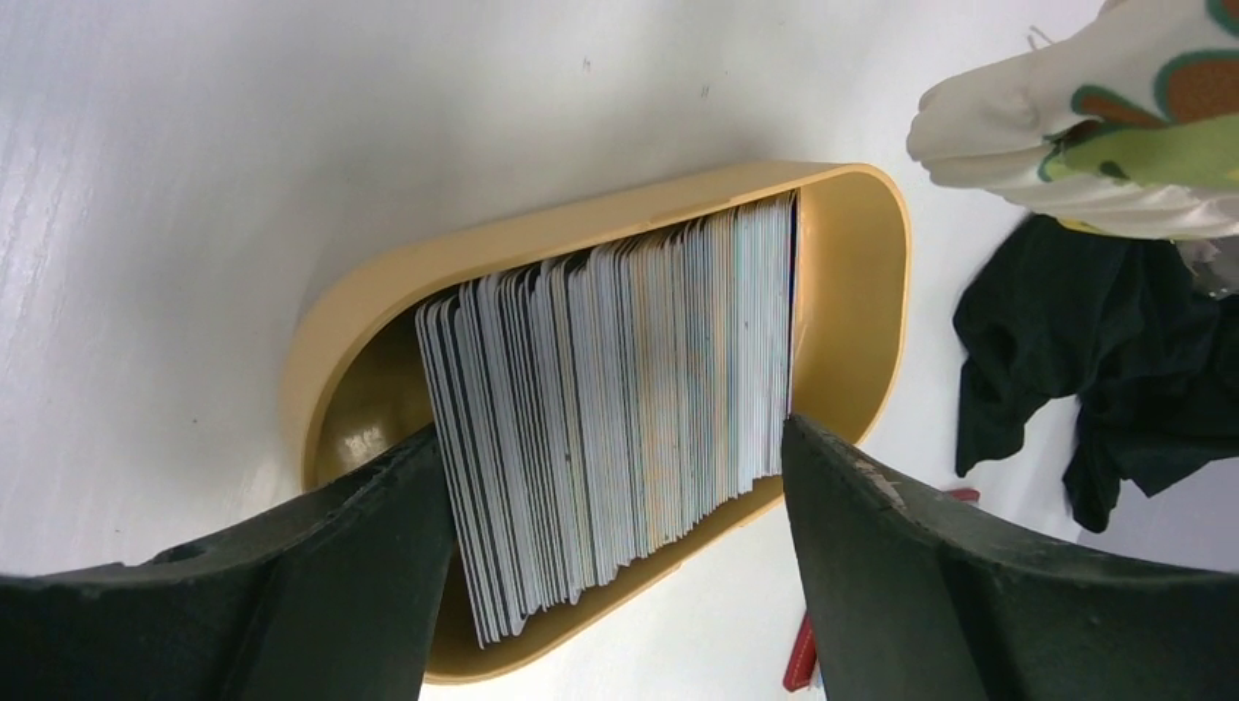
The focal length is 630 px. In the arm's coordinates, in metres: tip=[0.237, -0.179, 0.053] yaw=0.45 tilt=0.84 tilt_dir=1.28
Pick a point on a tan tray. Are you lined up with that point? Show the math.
Tan tray: at (354, 402)
Going straight down, the gripper lands at: (607, 423)
Offset right in the picture ≈ -0.048 m
Offset up in the picture ≈ 0.006 m
Picture right, in the arm's axes = (cos(yaw), sin(yaw)) = (cos(0.45), sin(0.45)) = (0.900, 0.435)
Picture up, in the arm's axes = (-sin(yaw), cos(yaw)) = (-0.435, 0.900)
Move = offset right * picture right + offset up * picture up = -0.048 * (0.900, 0.435) + 0.006 * (-0.435, 0.900) = (-0.046, -0.015) m
Target = tip + move = (0.237, -0.179) + (-0.046, -0.015) = (0.191, -0.194) m
Length of the move = sqrt((-0.046)^2 + (-0.015)^2) = 0.048 m
Lined up (within 0.02 m)? 0.048 >= 0.02, so no
